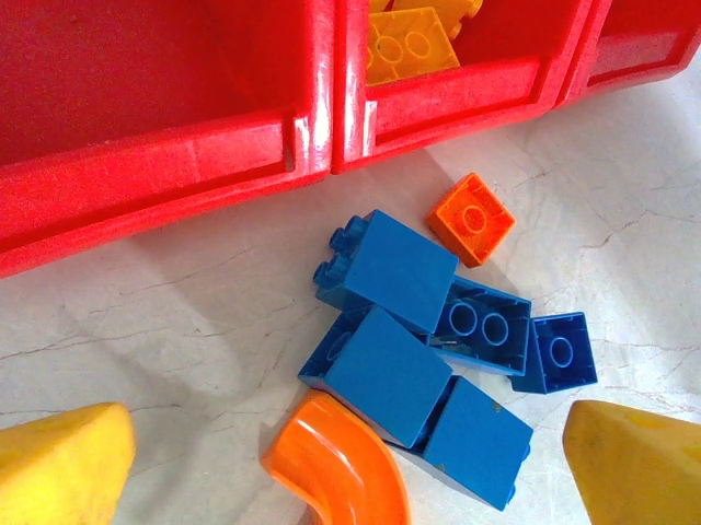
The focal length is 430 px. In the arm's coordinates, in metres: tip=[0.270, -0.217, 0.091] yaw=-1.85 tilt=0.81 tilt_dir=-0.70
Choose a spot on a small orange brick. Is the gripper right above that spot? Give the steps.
Small orange brick: pixel (471, 221)
Going straight down, the gripper lands at: (269, 408)
Offset right in the picture ≈ 0.089 m
Offset up in the picture ≈ 0.081 m
Picture right, in the arm's axes = (cos(yaw), sin(yaw)) = (cos(-1.85), sin(-1.85)) = (-0.276, -0.961)
Picture up, in the arm's axes = (-sin(yaw), cos(yaw)) = (0.961, -0.276)
Move = offset right × picture right + offset up × picture up = 0.089 × (-0.276, -0.961) + 0.081 × (0.961, -0.276) = (0.053, -0.108) m
Target = tip + move = (0.270, -0.217) + (0.053, -0.108) = (0.323, -0.325) m
Length of the move = √(0.053² + (-0.108)²) = 0.120 m
Lined up (within 0.02 m)? 0.120 ≥ 0.02, so no
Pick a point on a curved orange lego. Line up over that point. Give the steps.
Curved orange lego: pixel (326, 456)
Going straight down, the gripper lands at: (269, 408)
Offset right in the picture ≈ 0.018 m
Offset up in the picture ≈ -0.016 m
Picture right, in the arm's axes = (cos(yaw), sin(yaw)) = (cos(-1.85), sin(-1.85)) = (-0.276, -0.961)
Picture up, in the arm's axes = (-sin(yaw), cos(yaw)) = (0.961, -0.276)
Move = offset right × picture right + offset up × picture up = 0.018 × (-0.276, -0.961) + (-0.016) × (0.961, -0.276) = (-0.020, -0.013) m
Target = tip + move = (0.270, -0.217) + (-0.020, -0.013) = (0.250, -0.230) m
Length of the move = √((-0.020)² + (-0.013)²) = 0.024 m
Already lined up (within 0.02 m)? 0.024 ≥ 0.02, so no
